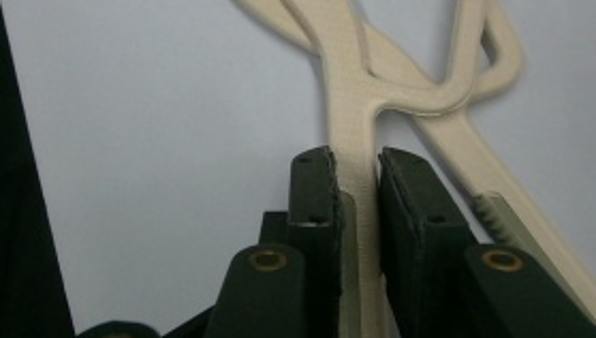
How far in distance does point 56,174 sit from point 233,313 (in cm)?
6.1

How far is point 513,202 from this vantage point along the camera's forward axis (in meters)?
0.09

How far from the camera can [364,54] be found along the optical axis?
98 millimetres

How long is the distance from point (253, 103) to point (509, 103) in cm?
5.5

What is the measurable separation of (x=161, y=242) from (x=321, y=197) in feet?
0.12

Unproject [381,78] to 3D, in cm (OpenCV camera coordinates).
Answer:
(1.8, -1.9, 9.7)

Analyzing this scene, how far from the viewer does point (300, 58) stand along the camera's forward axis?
10.3cm

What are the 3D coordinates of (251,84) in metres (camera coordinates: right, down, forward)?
(-0.010, -0.018, 0.101)

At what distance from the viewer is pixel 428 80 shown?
98mm

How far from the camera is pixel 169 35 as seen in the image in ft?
0.35

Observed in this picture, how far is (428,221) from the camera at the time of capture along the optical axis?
2.74 inches

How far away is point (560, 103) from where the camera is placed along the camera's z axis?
98 mm

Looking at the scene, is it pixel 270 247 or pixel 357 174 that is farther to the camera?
pixel 357 174

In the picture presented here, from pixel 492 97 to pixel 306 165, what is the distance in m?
0.04

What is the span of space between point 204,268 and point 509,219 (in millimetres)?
60

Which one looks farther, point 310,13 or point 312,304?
point 310,13

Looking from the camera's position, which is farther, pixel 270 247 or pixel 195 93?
pixel 195 93

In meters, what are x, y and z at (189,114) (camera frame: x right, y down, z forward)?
(-0.023, -0.012, 0.100)

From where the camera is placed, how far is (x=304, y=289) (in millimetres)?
63

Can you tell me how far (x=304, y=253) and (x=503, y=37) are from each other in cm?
6.7

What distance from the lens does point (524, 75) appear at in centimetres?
10.0
